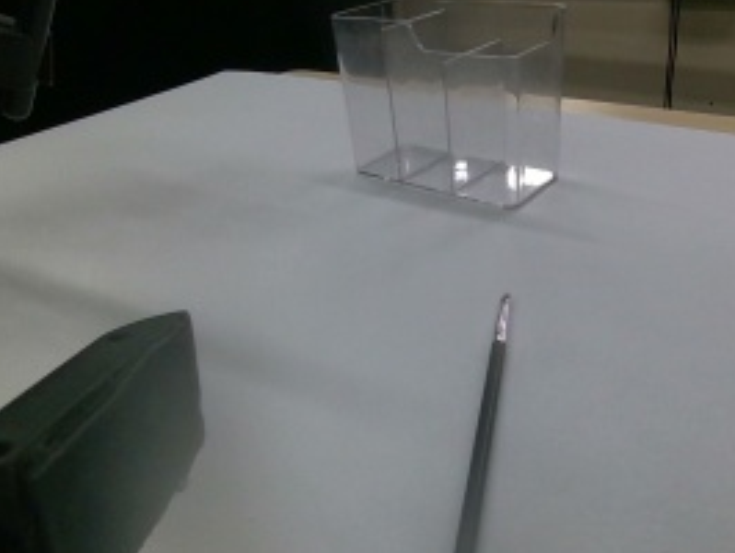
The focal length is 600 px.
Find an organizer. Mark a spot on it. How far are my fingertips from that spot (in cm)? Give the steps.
Where the fingertips would meet: at (482, 337), depth ≈ 11.2 cm
Organizer: at (451, 64), depth ≈ 31.6 cm
Ahead = object depth - fingertip depth = 31.6 - 11.2 = 20.4 cm
Right of the fingertips ≈ 0.0 cm
Down from the fingertips ≈ -12.9 cm
Total distance = √(ahead² + right² + down²) = √(20.4² + 0.0² + (-12.9)²) = 24.1 cm
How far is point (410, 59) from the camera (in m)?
0.330
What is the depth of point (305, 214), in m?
0.361
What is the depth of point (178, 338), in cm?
8.1
